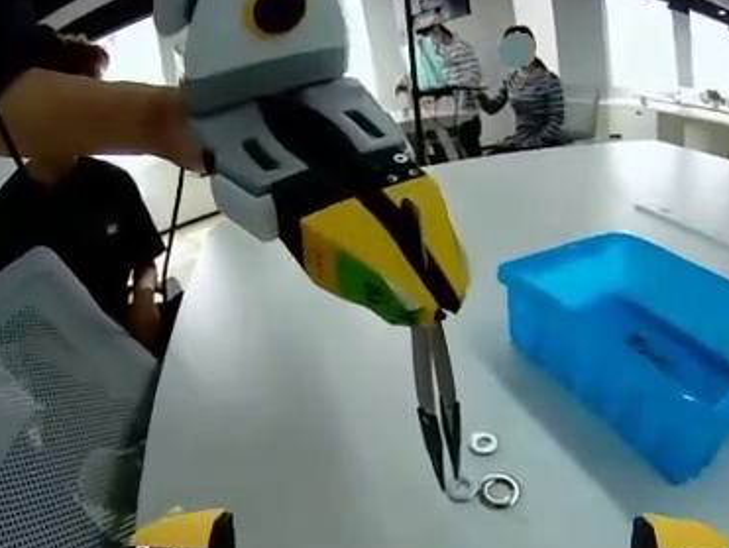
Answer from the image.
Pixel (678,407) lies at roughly 4.9 inches from the camera.
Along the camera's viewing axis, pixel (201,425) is 9.8 inches out.
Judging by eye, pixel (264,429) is 9.3 inches from the camera.
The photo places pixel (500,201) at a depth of 21.8 inches.
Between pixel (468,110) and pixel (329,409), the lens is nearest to pixel (329,409).
